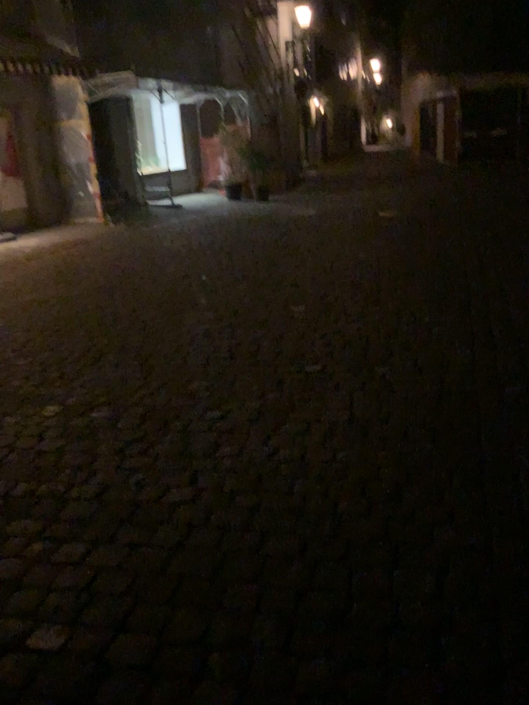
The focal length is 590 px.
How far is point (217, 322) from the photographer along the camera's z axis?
15.0ft

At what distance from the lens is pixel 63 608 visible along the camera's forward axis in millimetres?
1909

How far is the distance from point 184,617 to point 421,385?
71.1 inches

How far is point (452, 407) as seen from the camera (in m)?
2.85

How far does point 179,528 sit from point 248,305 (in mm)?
2871

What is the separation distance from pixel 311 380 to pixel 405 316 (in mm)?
1156

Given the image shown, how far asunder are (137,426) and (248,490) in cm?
89

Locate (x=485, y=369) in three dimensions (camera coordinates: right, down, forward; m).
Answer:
(1.21, 0.13, 3.21)

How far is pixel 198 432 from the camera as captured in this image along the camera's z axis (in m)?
2.93

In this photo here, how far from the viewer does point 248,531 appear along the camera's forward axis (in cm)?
217

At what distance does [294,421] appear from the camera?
115 inches

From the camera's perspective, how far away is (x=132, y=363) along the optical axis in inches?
155

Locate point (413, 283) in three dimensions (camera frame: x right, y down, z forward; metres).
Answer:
(1.26, -0.51, 4.94)

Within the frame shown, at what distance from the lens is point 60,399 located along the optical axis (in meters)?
3.52

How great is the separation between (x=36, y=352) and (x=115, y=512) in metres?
2.37

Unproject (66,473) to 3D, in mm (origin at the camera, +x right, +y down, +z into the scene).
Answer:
(-908, 594, 2717)

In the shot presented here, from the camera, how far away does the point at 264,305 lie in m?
4.85
